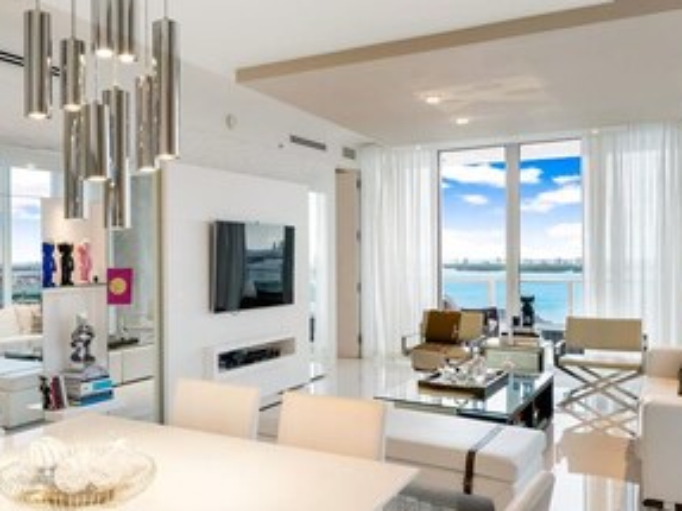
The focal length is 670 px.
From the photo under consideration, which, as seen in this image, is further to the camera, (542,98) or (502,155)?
(502,155)

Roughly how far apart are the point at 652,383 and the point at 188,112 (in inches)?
173

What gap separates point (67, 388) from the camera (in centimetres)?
425

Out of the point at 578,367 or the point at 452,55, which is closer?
the point at 452,55

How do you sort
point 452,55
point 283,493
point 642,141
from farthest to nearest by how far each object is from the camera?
1. point 642,141
2. point 452,55
3. point 283,493

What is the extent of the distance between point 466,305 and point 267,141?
3382 millimetres

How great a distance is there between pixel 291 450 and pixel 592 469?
3042 mm

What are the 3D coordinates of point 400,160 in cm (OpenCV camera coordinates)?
(68, -122, 885)

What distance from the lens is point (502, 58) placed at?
4502 millimetres

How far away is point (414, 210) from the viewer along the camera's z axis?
877cm

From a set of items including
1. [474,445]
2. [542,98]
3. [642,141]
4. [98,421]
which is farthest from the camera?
[642,141]

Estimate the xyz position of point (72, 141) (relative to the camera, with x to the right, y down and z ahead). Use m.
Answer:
(-0.82, -0.35, 1.91)

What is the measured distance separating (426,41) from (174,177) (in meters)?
2.14

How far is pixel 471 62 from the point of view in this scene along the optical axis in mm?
4564

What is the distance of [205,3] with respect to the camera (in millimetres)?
3533

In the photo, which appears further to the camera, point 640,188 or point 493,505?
point 640,188

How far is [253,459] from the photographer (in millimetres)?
2265

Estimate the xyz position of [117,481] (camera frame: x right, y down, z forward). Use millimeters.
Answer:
(-658, 661, 1863)

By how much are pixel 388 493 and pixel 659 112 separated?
219 inches

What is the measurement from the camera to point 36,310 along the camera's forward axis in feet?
13.4

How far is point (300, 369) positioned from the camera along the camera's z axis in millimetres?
7047

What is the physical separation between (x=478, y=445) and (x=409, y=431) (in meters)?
0.37

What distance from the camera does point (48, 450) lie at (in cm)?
193
